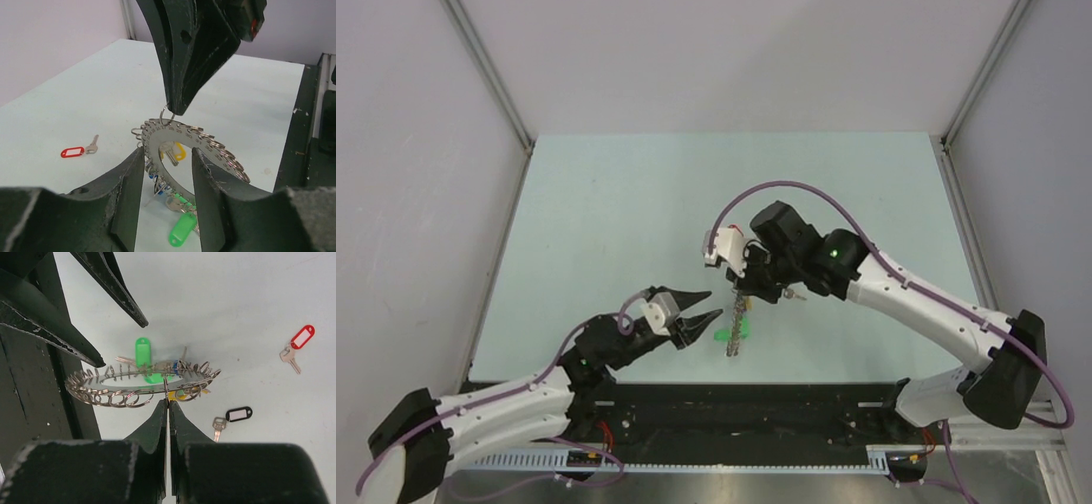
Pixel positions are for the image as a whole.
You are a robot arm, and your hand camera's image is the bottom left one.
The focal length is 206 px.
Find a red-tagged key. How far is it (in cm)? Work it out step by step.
Pixel: (296, 345)
Opposite edges: (293, 346), (313, 327)
Span in pixels = √((313 - 293)² + (346 - 327)²) = 28 px
Actual span ≈ 4.8 cm
Depth = focal length × actual span / span in pixels = 206 × 4.8 / 28 = 35.3 cm
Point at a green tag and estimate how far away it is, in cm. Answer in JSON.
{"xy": [143, 351], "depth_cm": 31.9}
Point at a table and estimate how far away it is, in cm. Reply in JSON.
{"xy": [236, 305], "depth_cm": 32.7}
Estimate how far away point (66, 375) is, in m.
0.324
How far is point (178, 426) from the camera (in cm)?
9.3
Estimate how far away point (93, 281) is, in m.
0.303
